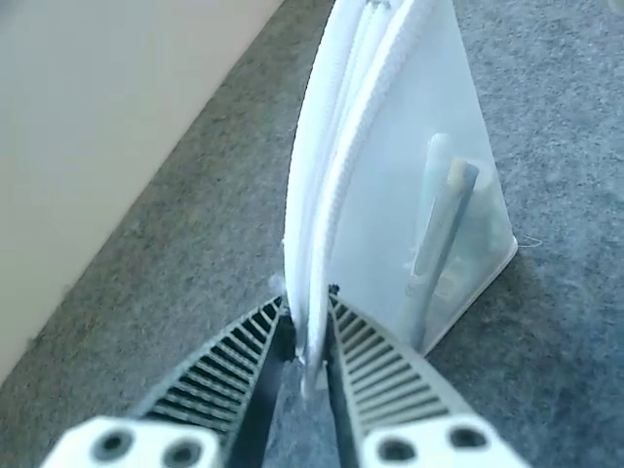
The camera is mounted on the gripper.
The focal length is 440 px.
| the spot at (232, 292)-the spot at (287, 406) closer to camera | The spot at (287, 406). |
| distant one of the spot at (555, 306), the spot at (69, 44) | The spot at (69, 44). |
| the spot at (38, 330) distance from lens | 44 centimetres. |
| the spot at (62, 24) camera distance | 42 centimetres. |
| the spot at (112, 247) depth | 45 centimetres. |
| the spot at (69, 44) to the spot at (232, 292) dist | 30 centimetres. |
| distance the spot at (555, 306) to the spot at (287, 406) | 17 centimetres. |
